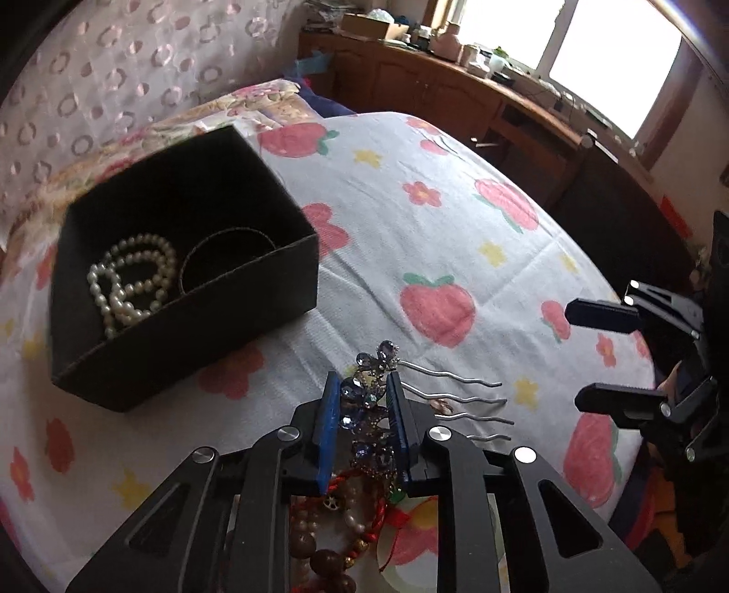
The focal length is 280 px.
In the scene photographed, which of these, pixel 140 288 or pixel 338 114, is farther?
pixel 338 114

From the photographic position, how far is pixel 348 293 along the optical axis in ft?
0.522

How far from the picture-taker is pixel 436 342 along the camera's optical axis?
0.504ft

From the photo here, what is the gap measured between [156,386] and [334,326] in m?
0.099

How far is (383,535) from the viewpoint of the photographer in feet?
0.326

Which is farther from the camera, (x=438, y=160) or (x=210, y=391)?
(x=438, y=160)

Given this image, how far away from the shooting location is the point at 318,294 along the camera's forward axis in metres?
0.156

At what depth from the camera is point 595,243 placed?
20.65 inches

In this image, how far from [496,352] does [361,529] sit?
0.125 metres

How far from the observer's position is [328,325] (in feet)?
0.483

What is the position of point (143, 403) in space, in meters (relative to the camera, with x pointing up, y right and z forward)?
(-0.048, -0.115, 0.106)

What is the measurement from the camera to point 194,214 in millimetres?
163

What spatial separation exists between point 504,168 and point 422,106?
0.557 metres

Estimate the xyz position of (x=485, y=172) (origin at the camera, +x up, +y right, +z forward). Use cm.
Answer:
(15.7, 13.8, 26.9)

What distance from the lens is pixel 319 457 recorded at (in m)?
0.072

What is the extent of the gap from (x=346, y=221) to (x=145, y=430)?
18.0cm

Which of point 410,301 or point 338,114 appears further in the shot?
point 338,114
